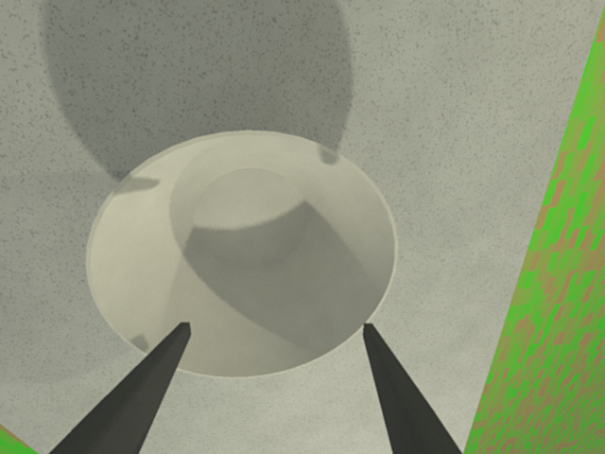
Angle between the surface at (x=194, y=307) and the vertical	28 degrees
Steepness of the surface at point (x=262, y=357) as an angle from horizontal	65 degrees
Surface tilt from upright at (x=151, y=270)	28 degrees
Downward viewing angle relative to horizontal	59 degrees
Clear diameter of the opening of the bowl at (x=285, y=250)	7 in
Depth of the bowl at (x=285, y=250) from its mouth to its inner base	3 in
